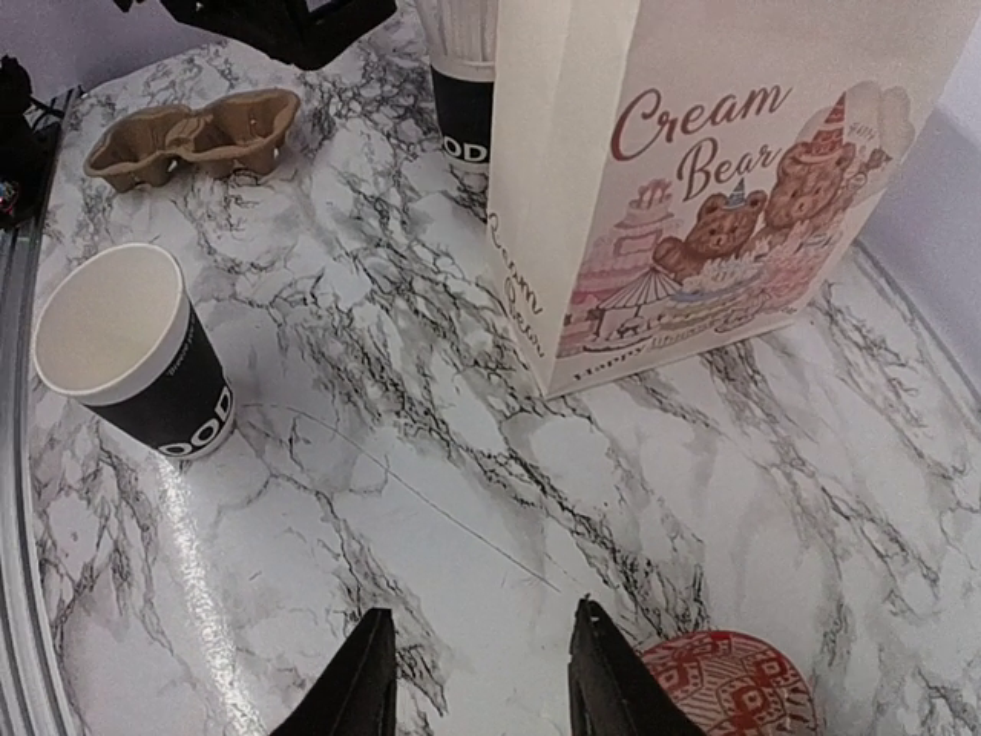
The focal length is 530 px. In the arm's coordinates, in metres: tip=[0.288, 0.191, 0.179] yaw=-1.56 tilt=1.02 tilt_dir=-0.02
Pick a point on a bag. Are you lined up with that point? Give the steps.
Bag: pixel (696, 152)
Spot straight below the gripper: (465, 652)
Gap right in the picture: about 0.084 m
Gap up in the picture: about 0.156 m
Picture right, in the arm's axes = (cos(yaw), sin(yaw)) = (cos(-1.56), sin(-1.56)) = (0.011, -1.000)
Picture up, in the arm's axes = (-sin(yaw), cos(yaw)) = (1.000, 0.011)
Move = gap right * picture right + gap up * picture up = 0.084 * (0.011, -1.000) + 0.156 * (1.000, 0.011) = (0.157, -0.082) m
Goal = tip + move = (0.288, 0.191) + (0.157, -0.082) = (0.445, 0.109) m
Distance to move = sqrt(0.157^2 + (-0.082)^2) = 0.177 m
Lined up (within 0.02 m)? 0.177 >= 0.02, so no
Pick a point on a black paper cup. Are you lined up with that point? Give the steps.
Black paper cup: pixel (124, 348)
Spot straight below the gripper: (465, 652)
Gap right in the picture: about -0.199 m
Gap up in the picture: about 0.143 m
Picture right, in the arm's axes = (cos(yaw), sin(yaw)) = (cos(-1.56), sin(-1.56)) = (0.011, -1.000)
Picture up, in the arm's axes = (-sin(yaw), cos(yaw)) = (1.000, 0.011)
Move = gap right * picture right + gap up * picture up = -0.199 * (0.011, -1.000) + 0.143 * (1.000, 0.011) = (0.141, 0.201) m
Goal = tip + move = (0.288, 0.191) + (0.141, 0.201) = (0.429, 0.392) m
Distance to move = sqrt(0.141^2 + 0.201^2) = 0.246 m
Lined up (within 0.02 m)? 0.246 >= 0.02, so no
